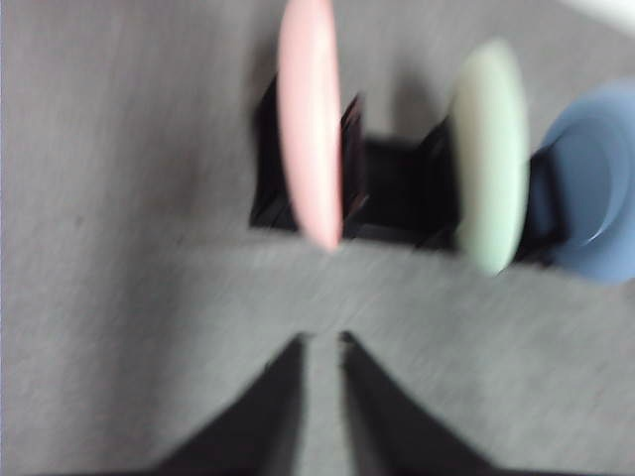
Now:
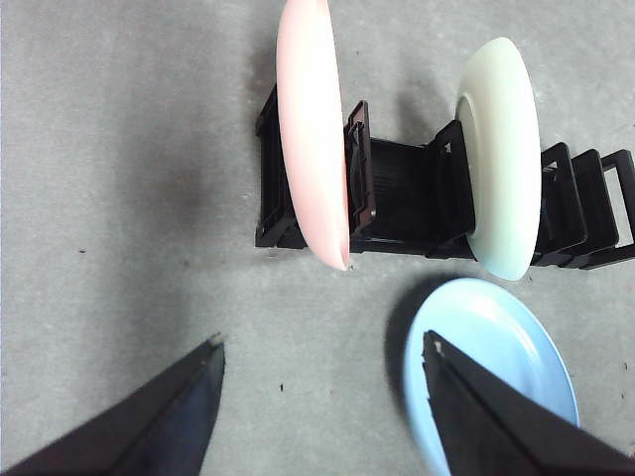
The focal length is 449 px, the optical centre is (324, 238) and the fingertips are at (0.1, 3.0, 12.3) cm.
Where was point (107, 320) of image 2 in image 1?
[101, 287]
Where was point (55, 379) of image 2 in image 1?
[47, 340]
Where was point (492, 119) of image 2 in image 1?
[483, 120]
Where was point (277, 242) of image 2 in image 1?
[271, 223]
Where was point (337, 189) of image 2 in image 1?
[331, 175]
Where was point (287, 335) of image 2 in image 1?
[276, 314]
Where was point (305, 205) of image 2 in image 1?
[299, 189]
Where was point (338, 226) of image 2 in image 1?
[331, 210]
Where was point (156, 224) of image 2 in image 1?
[152, 200]
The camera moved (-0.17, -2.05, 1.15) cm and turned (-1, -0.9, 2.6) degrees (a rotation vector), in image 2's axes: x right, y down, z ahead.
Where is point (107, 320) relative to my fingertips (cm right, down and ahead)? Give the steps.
In image 1: (101, 287)
Lens distortion: small
Without the rotation = (101, 287) rotated by (1, 0.9, -2.6) degrees = (112, 289)
Shift in y = 289 − 320 = -31 px
Pixels from centre = 289 − 238 = 51 px
Depth = (focal length × move down − pixels from centre × move ahead) / shift = (449 × (-2.05) − 51 × 1.15) / (-31) = (-920.45 − 58.65) / (-31) = -979.1 / (-31) = 31.6 cm
Right of the camera = (x − centre x) × depth / focal length = (107 − 324) × 31.6 / 449 = -15.3 cm
Down from the camera = (y − centre y) × depth / focal length = (320 − 238) × 31.6 / 449 = 5.8 cm
Offset = (right, down, depth) − fingertips = (-15.3, 5.8, 31.6) − (0.1, 3.0, 12.3) = (-15.4, 2.8, 19.3) cm
Between the fingers? no
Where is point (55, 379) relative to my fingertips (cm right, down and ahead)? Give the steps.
In image 1: (47, 340)
Lens distortion: small
Without the rotation = (47, 340) rotated by (1, 0.9, -2.6) degrees = (62, 343)
Shift in y = 343 − 379 = -36 px
Pixels from centre = 343 − 238 = 105 px
Depth = (focal length × move down − pixels from centre × move ahead) / shift = (449 × (-2.05) − 105 × 1.15) / (-36) = (-920.45 − 120.75) / (-36) = -1041.2 / (-36) = 28.9 cm
Right of the camera = (x − centre x) × depth / focal length = (55 − 324) × 28.9 / 449 = -17.3 cm
Down from the camera = (y − centre y) × depth / focal length = (379 − 238) × 28.9 / 449 = 9.1 cm
Offset = (right, down, depth) − fingertips = (-17.3, 9.1, 28.9) − (0.1, 3.0, 12.3) = (-17.4, 6.1, 16.6) cm
Between the fingers? no
